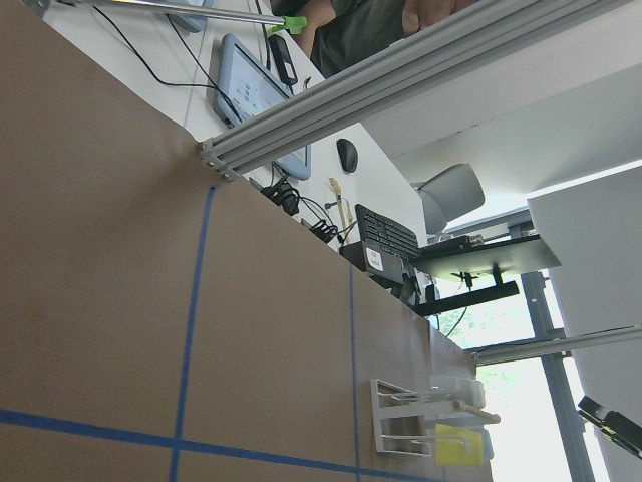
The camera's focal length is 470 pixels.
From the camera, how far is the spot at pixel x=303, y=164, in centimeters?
108.9cm.

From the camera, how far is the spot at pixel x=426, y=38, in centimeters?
50.3cm.

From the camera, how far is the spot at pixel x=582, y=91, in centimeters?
215.6cm.

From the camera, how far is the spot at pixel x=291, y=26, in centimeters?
111.6cm.

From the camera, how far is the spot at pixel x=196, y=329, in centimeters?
57.7cm.

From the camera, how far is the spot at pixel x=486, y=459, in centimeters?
88.2cm.

